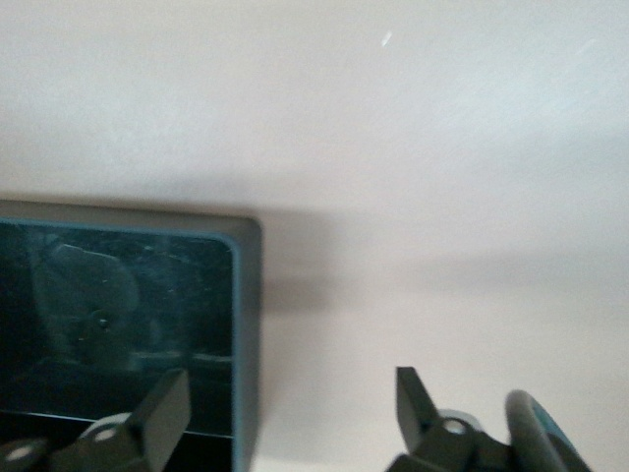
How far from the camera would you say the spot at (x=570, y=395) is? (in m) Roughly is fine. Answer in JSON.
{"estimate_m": 0.33}
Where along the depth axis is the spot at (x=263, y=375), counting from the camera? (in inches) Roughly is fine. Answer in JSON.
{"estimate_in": 14}
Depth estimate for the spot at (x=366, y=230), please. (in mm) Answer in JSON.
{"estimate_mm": 320}
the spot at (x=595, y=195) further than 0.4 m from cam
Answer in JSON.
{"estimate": false}
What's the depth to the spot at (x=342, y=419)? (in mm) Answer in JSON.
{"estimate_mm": 365}
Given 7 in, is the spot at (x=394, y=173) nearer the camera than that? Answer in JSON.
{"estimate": false}
